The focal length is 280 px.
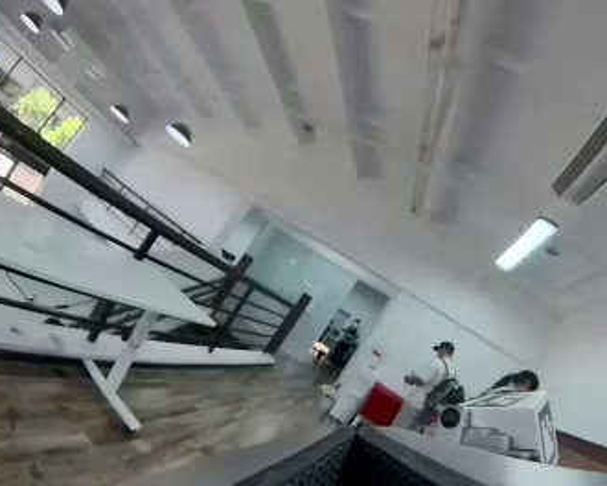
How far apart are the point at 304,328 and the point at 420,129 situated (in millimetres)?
5261

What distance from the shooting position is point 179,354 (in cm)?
259.0

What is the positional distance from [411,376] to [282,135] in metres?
5.787

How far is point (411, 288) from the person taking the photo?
4467 millimetres

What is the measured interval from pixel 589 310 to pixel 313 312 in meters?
5.904

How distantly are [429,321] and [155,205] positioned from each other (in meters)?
6.962

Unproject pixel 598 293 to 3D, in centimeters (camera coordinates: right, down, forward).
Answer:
(406.6, 52.2, 253.9)

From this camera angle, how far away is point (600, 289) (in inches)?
97.51

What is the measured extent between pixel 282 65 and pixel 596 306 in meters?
6.284

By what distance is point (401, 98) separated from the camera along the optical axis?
11.254 feet

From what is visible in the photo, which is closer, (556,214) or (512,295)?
(556,214)

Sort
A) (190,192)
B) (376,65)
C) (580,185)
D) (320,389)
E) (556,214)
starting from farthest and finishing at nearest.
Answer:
(190,192) → (320,389) → (376,65) → (556,214) → (580,185)

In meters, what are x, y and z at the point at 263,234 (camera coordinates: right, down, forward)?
(-1.146, -0.250, 8.166)

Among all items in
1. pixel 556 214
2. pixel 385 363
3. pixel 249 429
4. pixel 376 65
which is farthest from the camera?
pixel 385 363

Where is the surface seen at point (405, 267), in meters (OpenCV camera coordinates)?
(1.787, 0.408, 4.651)

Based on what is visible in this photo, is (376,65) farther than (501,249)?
No

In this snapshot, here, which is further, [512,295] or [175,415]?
[512,295]

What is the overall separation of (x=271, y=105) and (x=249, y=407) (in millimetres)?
5532

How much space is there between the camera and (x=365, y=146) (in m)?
4.890

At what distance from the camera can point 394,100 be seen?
11.689ft

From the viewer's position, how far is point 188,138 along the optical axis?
18.076ft

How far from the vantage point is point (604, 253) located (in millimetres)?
2163

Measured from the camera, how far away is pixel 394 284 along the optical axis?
4.579 metres
